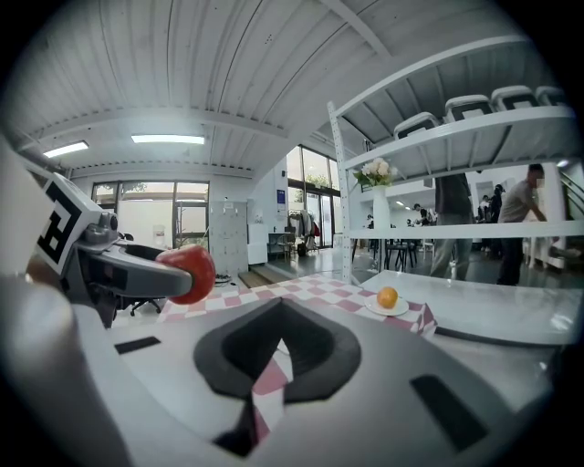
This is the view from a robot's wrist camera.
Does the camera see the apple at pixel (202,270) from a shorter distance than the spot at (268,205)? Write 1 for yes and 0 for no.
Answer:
1
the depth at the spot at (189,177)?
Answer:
2.941 m.
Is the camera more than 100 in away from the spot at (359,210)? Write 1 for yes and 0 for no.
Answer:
1
